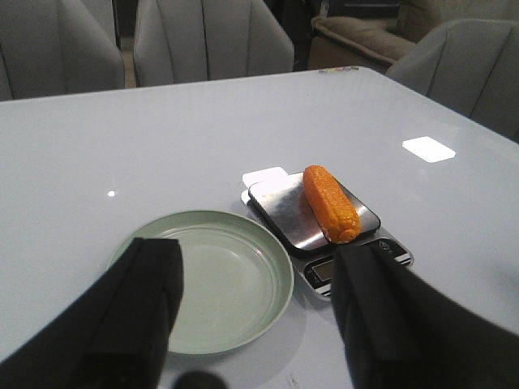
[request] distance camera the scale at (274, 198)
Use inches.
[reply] Around 20.7 in.
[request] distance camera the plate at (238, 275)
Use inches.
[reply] Around 17.8 in.
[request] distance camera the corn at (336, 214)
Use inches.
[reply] Around 17.8 in.
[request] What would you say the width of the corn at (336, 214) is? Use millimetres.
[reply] Just about 44 mm.
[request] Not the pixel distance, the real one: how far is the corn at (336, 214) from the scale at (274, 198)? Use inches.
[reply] Just about 4.0 in.
